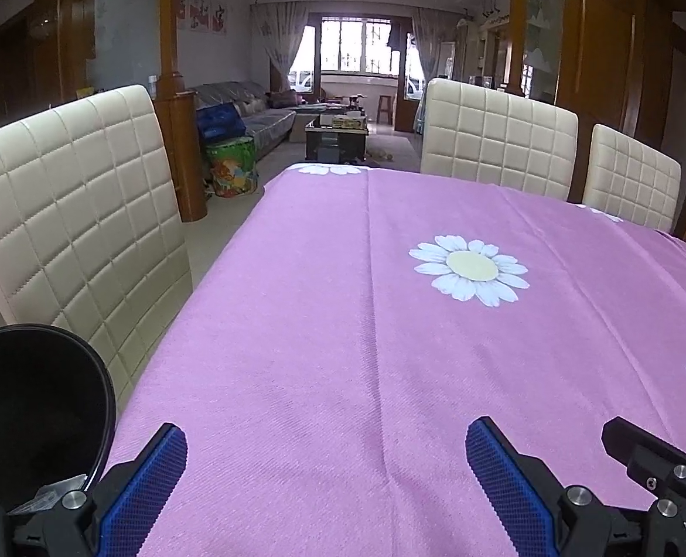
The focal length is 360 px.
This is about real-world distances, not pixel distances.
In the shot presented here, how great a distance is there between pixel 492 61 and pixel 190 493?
474.1 cm

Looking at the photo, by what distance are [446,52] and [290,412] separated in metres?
5.749

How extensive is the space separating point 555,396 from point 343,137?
3.210 meters

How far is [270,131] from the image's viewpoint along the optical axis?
3.502m

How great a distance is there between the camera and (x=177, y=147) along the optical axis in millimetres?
1977

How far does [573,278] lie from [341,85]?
5.748 m

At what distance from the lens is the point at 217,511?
0.144 meters

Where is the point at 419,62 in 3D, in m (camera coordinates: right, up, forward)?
(1.189, 3.337, 4.738)

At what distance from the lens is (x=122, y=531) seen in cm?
5.3

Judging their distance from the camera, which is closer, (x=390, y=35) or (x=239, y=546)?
(x=239, y=546)

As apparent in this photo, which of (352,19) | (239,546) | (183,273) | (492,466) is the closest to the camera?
(492,466)

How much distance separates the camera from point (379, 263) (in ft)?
1.171

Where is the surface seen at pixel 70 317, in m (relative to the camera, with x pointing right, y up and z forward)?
(-0.345, -0.039, 0.361)

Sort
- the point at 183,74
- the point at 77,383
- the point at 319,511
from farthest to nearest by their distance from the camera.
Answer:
1. the point at 183,74
2. the point at 77,383
3. the point at 319,511

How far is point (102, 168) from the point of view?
41.6 centimetres

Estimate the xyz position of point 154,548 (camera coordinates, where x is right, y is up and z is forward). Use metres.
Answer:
(-0.092, -0.129, 0.120)

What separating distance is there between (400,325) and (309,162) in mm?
3261

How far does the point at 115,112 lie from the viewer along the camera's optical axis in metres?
0.426

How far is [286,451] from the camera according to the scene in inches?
7.06

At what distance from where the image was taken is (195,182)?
2175 millimetres

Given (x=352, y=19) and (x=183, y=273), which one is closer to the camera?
(x=183, y=273)

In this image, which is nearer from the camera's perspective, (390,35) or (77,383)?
(77,383)

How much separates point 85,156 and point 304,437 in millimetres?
463
